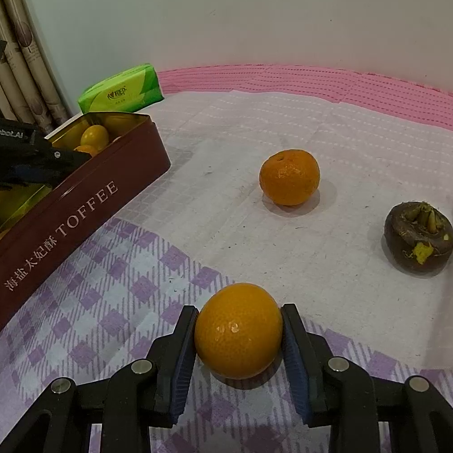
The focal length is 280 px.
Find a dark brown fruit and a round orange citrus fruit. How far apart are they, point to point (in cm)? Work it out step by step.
Dark brown fruit: pixel (418, 234), depth ≈ 11.5 cm
Round orange citrus fruit: pixel (238, 326), depth ≈ 9.5 cm
Gap across the image ≈ 9.4 cm
Depth gap = 11.5 - 9.5 = 2.0 cm
Straight-line distance = √(gap across the image² + depth gap²) = √(9.4² + 2.0²) = 9.6 cm
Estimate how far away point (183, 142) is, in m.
0.263
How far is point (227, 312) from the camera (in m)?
0.099
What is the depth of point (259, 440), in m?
0.092
